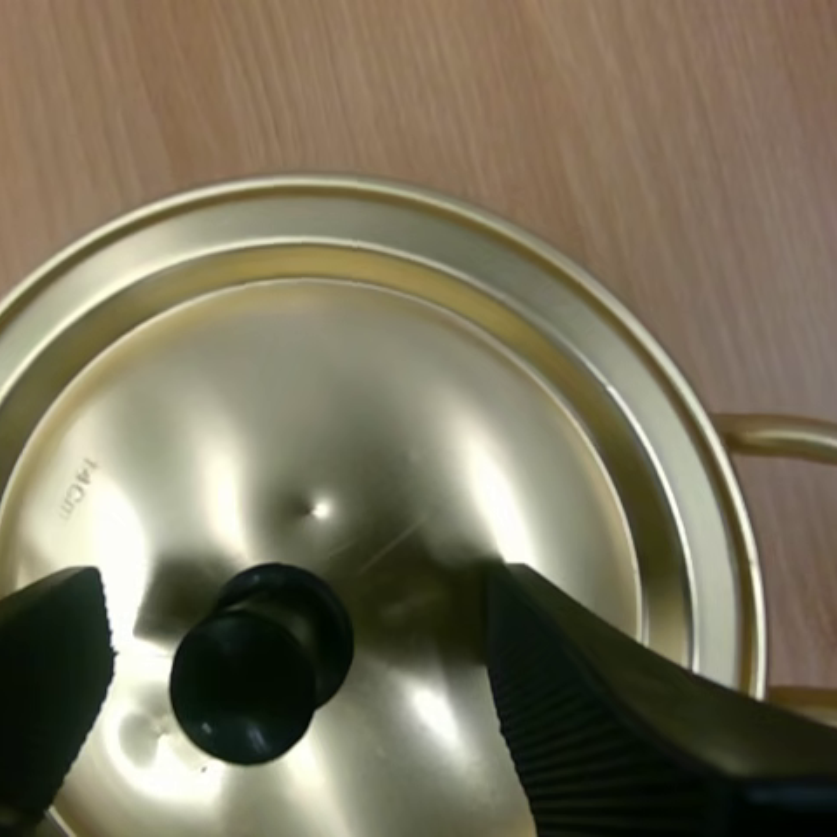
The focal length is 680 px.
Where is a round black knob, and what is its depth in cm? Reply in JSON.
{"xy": [255, 670], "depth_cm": 9.9}
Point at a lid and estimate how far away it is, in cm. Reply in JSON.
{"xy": [351, 382], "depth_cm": 13.1}
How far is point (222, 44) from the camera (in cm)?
20.9
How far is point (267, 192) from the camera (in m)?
0.132
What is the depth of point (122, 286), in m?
0.136
